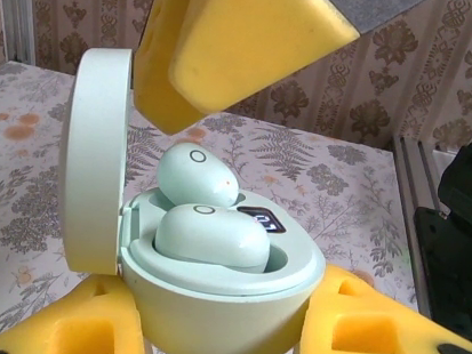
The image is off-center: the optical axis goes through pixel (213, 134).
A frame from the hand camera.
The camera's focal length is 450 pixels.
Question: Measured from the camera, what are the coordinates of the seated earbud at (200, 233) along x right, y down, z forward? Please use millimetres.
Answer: (-2, 20, 88)

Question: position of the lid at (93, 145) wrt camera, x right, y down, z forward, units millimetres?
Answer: (-22, 2, 82)

